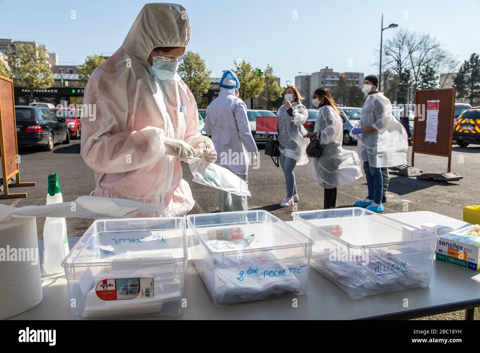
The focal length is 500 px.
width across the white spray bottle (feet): 0.2
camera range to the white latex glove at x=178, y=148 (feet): 5.5
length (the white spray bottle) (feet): 1.0
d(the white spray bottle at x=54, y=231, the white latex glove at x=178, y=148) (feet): 1.6
